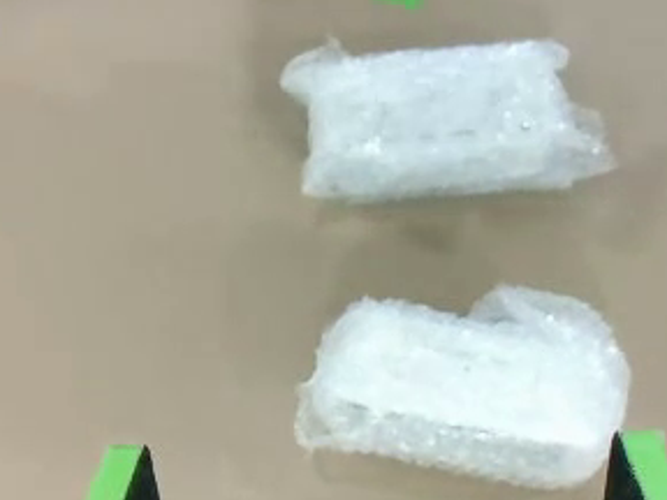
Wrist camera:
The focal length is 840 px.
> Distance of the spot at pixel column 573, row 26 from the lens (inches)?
22.2 in
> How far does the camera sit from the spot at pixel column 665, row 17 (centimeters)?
56.1 cm
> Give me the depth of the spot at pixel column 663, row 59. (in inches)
21.5 in
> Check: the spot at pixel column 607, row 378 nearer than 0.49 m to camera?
yes
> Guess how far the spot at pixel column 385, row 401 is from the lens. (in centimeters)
38.1 cm
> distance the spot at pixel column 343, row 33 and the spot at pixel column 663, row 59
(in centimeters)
22.5 cm
